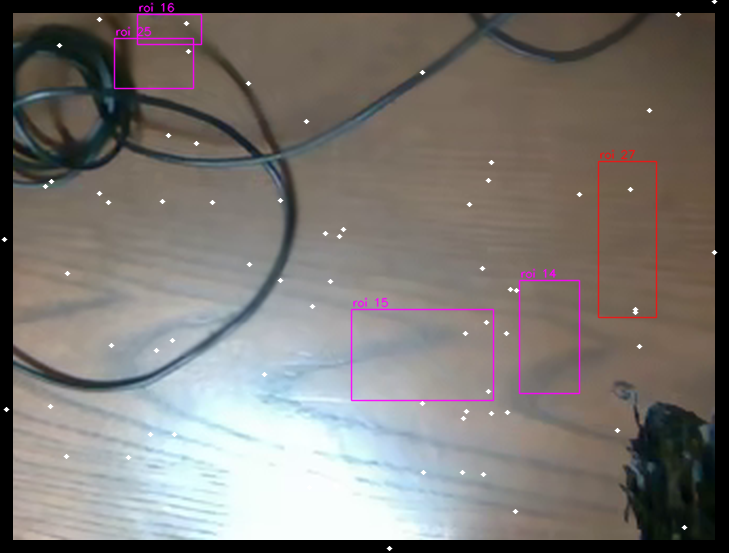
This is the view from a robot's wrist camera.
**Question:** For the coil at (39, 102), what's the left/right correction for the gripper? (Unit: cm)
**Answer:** 14.9 cm to the left

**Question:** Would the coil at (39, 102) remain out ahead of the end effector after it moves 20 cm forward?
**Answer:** yes

